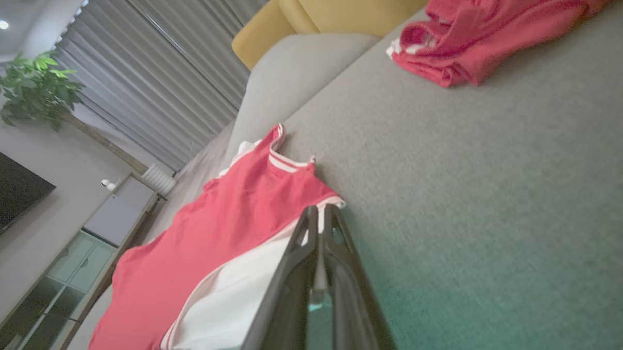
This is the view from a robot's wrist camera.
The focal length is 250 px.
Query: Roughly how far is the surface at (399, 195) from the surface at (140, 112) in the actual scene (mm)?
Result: 4179
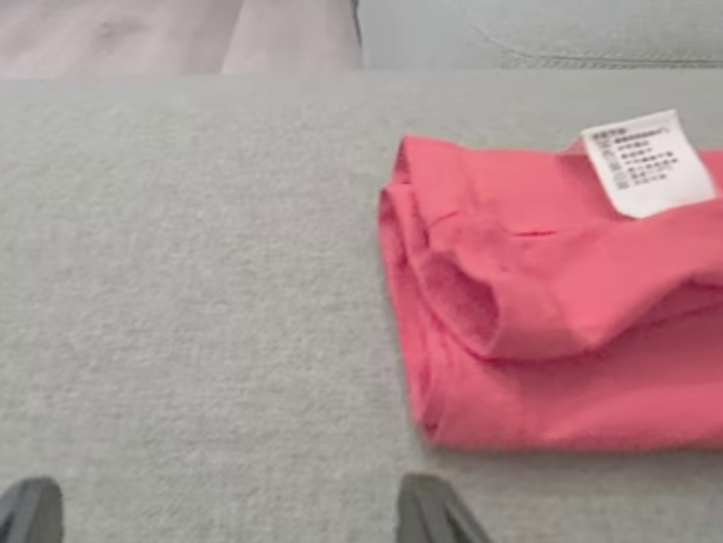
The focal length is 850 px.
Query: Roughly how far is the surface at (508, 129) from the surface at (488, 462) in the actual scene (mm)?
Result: 188
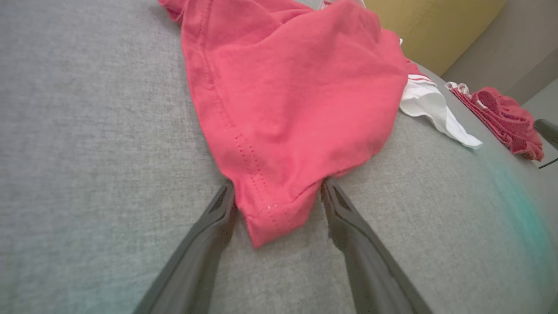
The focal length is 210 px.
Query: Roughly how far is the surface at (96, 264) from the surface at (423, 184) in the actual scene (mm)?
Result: 203
